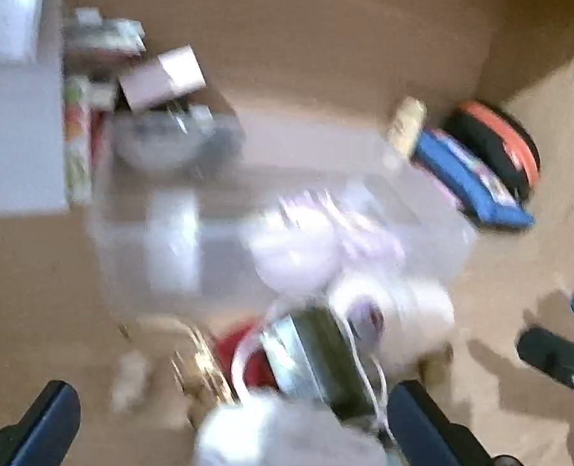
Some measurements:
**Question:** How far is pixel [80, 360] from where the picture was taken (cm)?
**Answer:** 18.8 cm.

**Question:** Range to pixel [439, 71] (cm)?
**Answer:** 49.9 cm.

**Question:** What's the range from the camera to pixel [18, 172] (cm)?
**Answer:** 25.6 cm.

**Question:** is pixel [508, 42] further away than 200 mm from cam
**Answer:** Yep.

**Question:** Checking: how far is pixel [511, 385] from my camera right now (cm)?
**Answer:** 25.5 cm.

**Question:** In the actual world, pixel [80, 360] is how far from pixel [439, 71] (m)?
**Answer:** 0.552 m.

